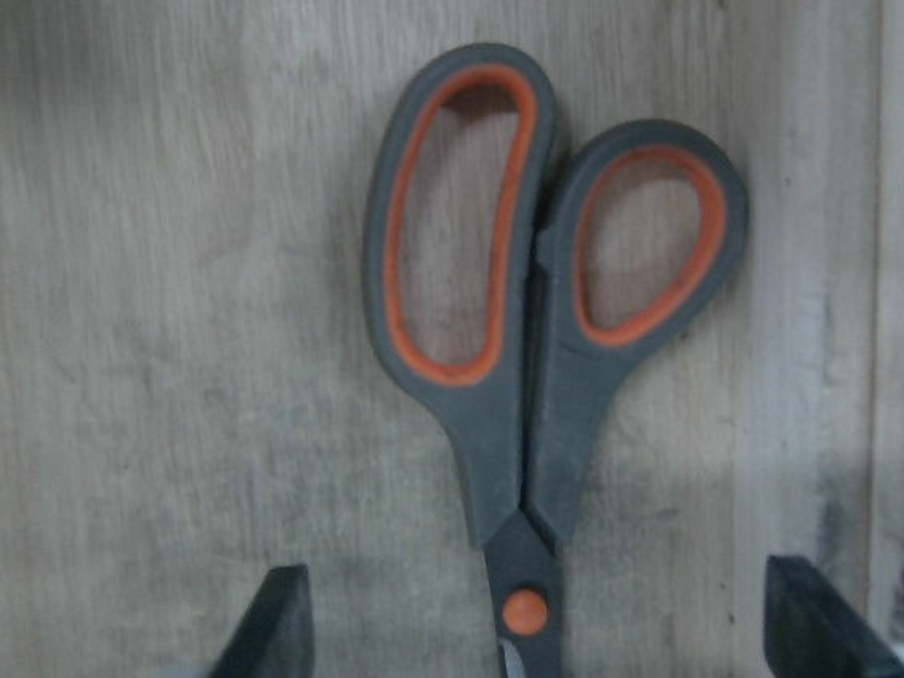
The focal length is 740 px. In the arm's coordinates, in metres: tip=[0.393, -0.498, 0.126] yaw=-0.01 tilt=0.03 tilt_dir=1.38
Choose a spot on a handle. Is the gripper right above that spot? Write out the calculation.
Handle: pixel (472, 396)
Going straight down, the gripper lands at: (532, 575)
Gap right in the picture ≈ -0.012 m
Gap up in the picture ≈ 0.041 m
Picture right, in the arm's axes = (cos(yaw), sin(yaw)) = (cos(-0.01), sin(-0.01)) = (1.000, -0.010)
Picture up, in the arm's axes = (-sin(yaw), cos(yaw)) = (0.010, 1.000)
Move = gap right × picture right + gap up × picture up = -0.012 × (1.000, -0.010) + 0.041 × (0.010, 1.000) = (-0.012, 0.041) m
New position = tip + move = (0.393, -0.498) + (-0.012, 0.041) = (0.381, -0.457) m
Distance to move = √((-0.012)² + 0.041²) = 0.043 m
Lined up (within 0.02 m)? 0.043 ≥ 0.02, so no
